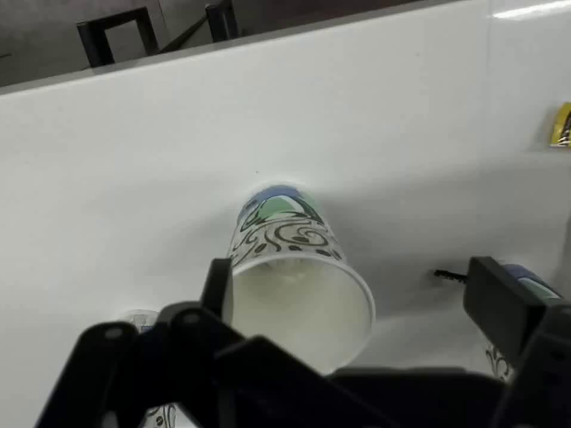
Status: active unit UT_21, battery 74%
Which one is closer to the lens, pixel (97, 87) or pixel (45, 367), in this image?
Pixel (97, 87), I think.
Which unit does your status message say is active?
UT_21
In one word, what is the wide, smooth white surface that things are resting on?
table
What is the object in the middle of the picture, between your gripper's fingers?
a patterned paper cup
depth from camera for the white scroll-patterned paper cup at (296, 273)
Close to 308 mm.
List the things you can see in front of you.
paper cups, a small yellow item, a white table, black gripper fingers
